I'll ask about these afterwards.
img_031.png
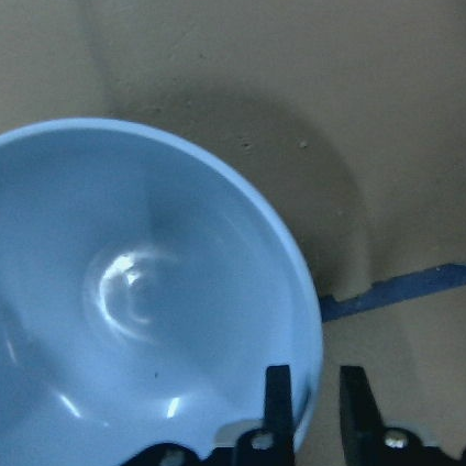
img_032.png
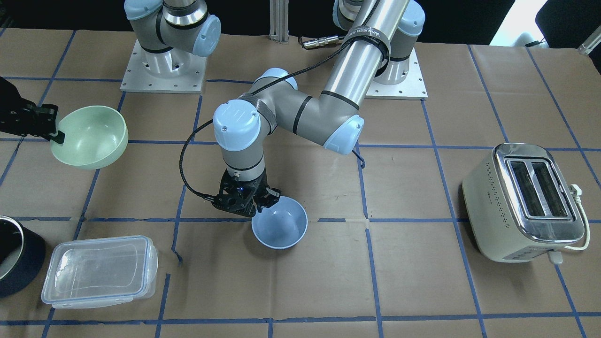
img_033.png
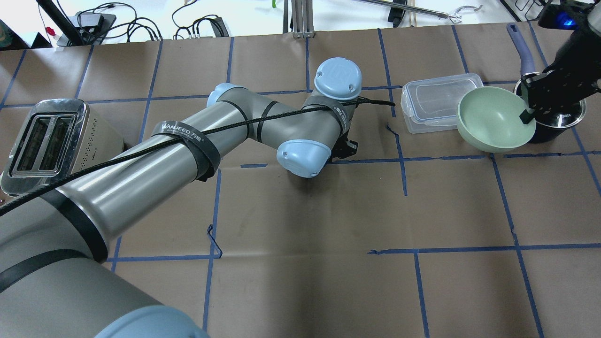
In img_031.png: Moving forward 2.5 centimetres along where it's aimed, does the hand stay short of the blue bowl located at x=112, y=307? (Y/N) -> Y
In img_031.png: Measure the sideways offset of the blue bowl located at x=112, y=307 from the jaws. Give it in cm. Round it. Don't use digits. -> Left eight centimetres
